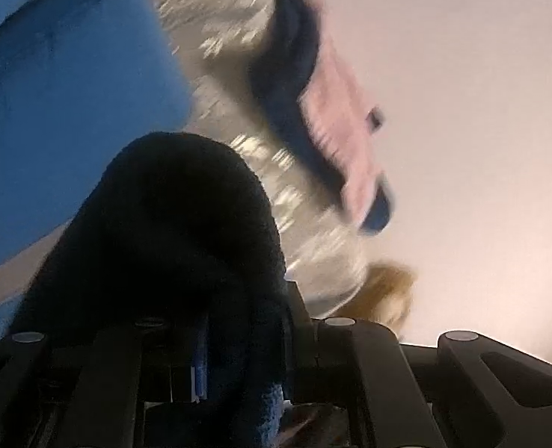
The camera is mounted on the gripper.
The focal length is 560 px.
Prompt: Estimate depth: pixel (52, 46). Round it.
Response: Close to 41 centimeters.

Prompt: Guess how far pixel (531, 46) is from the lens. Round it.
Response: The depth is 97 centimeters.

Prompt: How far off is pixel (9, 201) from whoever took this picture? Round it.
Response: Somewhere near 45 centimeters.

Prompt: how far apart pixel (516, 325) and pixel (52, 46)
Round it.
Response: roughly 171 centimeters

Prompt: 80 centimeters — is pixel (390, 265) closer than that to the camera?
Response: No

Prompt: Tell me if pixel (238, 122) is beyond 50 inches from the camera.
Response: No

